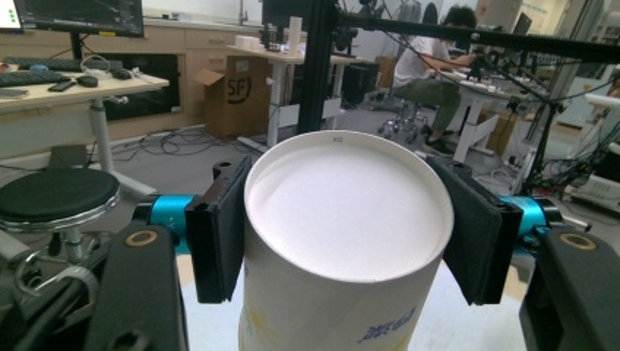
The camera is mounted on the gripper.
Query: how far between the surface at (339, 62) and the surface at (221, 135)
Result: 1.09 m
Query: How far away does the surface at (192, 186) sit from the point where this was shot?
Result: 1.87 m
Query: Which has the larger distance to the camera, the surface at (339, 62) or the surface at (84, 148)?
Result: the surface at (339, 62)
